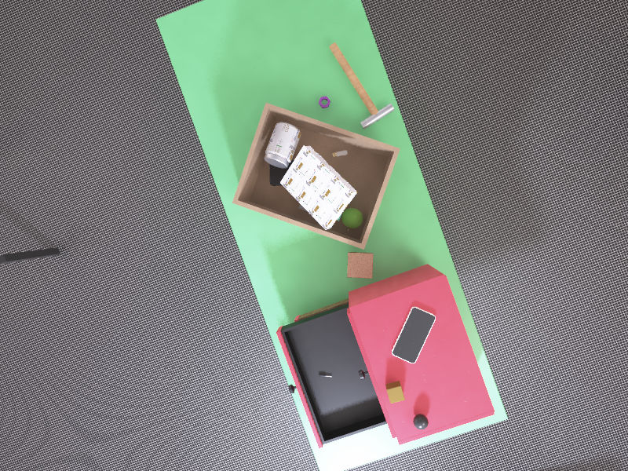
**Question:** The hammer located at (361,90) is how far from the camera? Answer in m.
**Answer:** Roughly 1.48 m.

**Question:** What depth does the camera see the book located at (318,187) at? Answer in m.
**Answer:** Roughly 1.33 m.

**Question:** Tell me the distance from the viewpoint to the jar located at (282,144). Answer in m.
**Answer:** Roughly 1.35 m.

**Question:** what is distance of the box located at (359,264) to the camera
Answer in m.
**Answer:** Roughly 1.51 m.

**Question:** Point (38,75) is how far from the camera? Answer in m.
**Answer:** Roughly 2.23 m.

**Question:** Point (121,465) nearer to the lens than point (242,20)?
**Answer:** No.

**Question:** which is deeper point (355,377) or point (196,173)
**Answer:** Point (196,173).

**Question:** Point (111,59) is how far from the camera? Answer in m.
**Answer:** Roughly 2.20 m.

